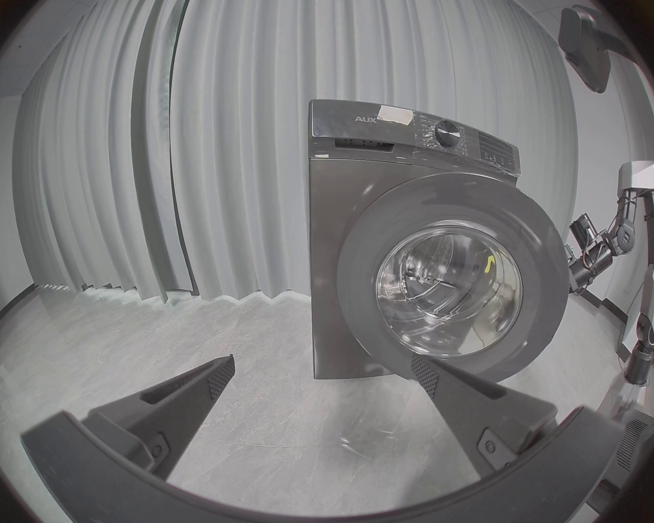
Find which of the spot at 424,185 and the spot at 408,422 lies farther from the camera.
the spot at 408,422
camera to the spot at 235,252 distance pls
about 0.962 metres
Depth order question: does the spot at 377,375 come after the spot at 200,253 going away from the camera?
no
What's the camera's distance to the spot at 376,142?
about 0.329 metres
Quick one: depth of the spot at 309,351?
about 0.764 metres
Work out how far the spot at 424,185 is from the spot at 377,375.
about 0.650 metres
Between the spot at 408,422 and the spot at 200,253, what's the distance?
about 1.225 metres
